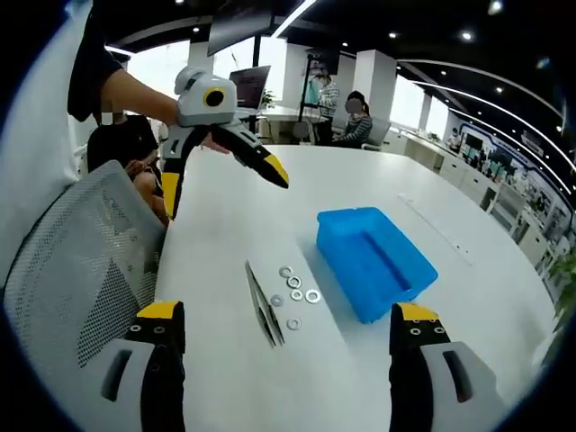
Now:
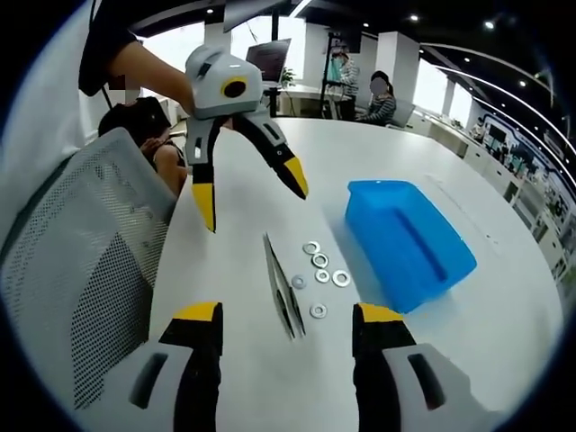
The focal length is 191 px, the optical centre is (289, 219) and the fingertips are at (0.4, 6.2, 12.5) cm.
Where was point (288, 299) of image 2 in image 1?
[269, 314]
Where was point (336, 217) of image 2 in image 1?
[307, 244]
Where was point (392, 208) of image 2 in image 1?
[360, 231]
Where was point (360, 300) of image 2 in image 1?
[331, 313]
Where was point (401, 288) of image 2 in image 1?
[367, 301]
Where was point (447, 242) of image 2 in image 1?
[410, 258]
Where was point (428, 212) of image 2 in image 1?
[392, 233]
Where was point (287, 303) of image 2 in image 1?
[268, 318]
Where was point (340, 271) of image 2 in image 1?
[312, 290]
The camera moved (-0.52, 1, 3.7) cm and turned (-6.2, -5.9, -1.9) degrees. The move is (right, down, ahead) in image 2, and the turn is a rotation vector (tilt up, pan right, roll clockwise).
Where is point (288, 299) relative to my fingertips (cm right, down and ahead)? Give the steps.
In image 1: (269, 314)
Lens distortion: too large to triangulate
Depth ≈ 16.9 cm
Right of the camera ≈ 0.0 cm
Down from the camera ≈ 7.5 cm
Offset = (right, down, depth) − fingertips = (0.0, 7.5, 16.9) − (0.4, 6.2, 12.5) = (-0.4, 1.3, 4.4) cm
Between the fingers? no
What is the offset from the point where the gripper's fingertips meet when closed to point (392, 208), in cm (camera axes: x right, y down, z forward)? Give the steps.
In image 1: (360, 231)
Lens distortion: small
Without the rotation = (360, 231) rotated by (6.2, 5.9, 1.9) degrees = (383, 213)
Shift in x = 383 − 392 = -9 px, too small to triangulate
Depth ≈ 26.9 cm
Right of the camera ≈ 16.4 cm
Down from the camera ≈ -1.8 cm
Offset = (right, down, depth) − fingertips = (16.4, -1.8, 26.9) − (0.4, 6.2, 12.5) = (16.0, -8.0, 14.4) cm
Between the fingers? no
